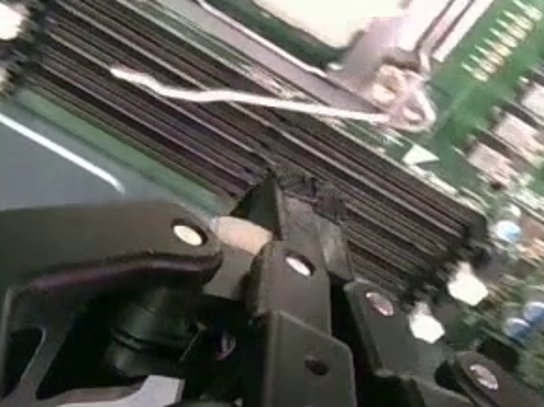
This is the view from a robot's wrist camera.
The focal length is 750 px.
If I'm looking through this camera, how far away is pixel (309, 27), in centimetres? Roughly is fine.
19 centimetres
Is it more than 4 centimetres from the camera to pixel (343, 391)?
yes
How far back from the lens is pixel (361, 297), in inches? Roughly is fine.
5 inches
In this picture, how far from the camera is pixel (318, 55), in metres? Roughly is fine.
0.19 metres
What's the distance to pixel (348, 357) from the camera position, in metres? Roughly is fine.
0.10 metres
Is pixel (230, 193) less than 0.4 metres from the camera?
yes
